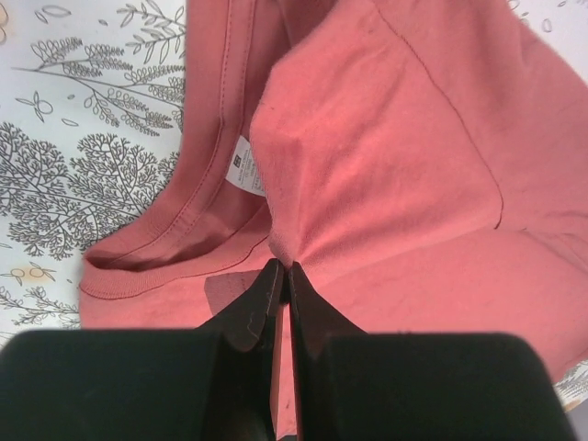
the white neck label at (246, 167) / the spot at pixel (457, 118) distance: 12.6 centimetres.
the spot at pixel (469, 95)-the spot at pixel (232, 45) closer to camera: The spot at pixel (232, 45).
straight-line distance the spot at pixel (232, 45) to the spot at pixel (359, 190): 9.9 centimetres.
nearer of the spot at pixel (120, 96) and the spot at pixel (359, 190): The spot at pixel (120, 96).
farther from camera (the spot at pixel (259, 223) vs the spot at pixel (286, 288)): The spot at pixel (259, 223).
depth to the white neck label at (246, 167): 18.9 centimetres.
the spot at pixel (457, 118) depth estimate: 20.8 centimetres.
